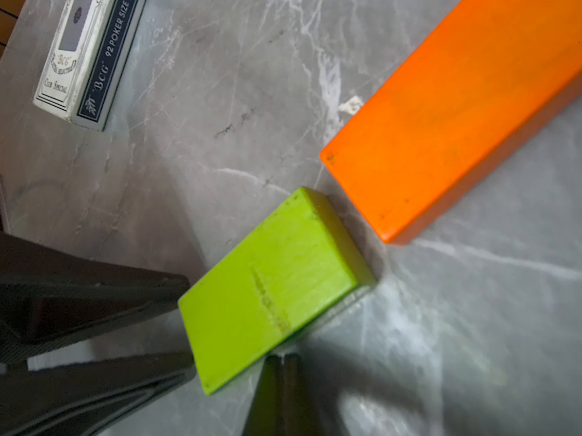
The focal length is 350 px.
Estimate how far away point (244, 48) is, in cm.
14.1
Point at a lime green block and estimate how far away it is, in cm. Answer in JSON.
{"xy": [295, 264], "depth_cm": 9.0}
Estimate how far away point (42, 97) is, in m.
0.213
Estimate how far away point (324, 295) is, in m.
0.084
